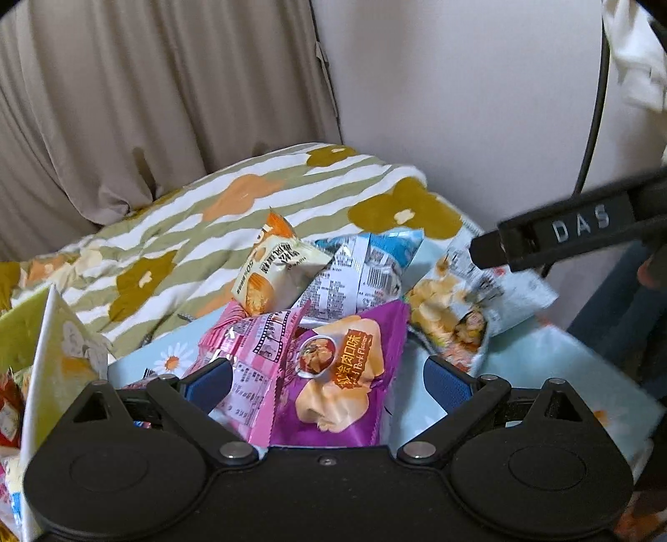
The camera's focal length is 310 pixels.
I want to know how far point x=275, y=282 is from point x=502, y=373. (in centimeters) 21.7
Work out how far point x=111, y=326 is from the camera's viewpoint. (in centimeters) 63.5
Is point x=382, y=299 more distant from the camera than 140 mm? Yes.
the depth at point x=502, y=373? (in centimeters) 23.3
